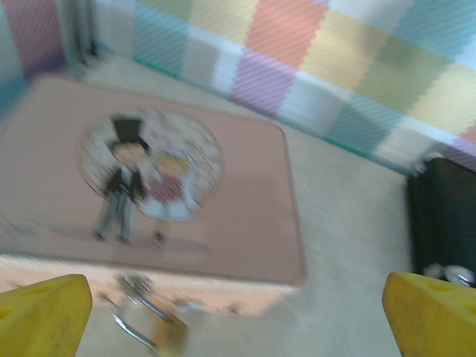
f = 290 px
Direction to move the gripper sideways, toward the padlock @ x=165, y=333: left.
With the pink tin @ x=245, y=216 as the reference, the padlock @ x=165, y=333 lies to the left in the picture.
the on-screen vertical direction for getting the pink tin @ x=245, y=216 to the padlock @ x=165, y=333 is down
